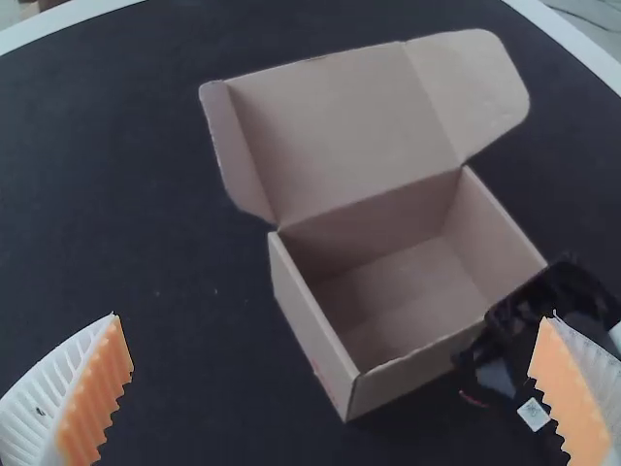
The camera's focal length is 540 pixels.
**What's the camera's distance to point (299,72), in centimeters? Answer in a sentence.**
The z-distance from the camera to point (299,72) is 40.3 centimeters.

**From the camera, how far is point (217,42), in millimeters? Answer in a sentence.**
In camera coordinates, point (217,42) has a depth of 697 millimeters.

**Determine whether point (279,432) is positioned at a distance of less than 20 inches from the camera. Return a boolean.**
true

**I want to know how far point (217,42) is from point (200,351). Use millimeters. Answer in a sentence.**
Going straight from point (217,42) to point (200,351) covers 472 millimeters.

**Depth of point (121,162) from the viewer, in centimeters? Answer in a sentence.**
The estimated depth of point (121,162) from the camera is 54.0 centimeters.

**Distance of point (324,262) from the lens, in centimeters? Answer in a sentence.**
Point (324,262) sits 43.6 centimeters from the camera.

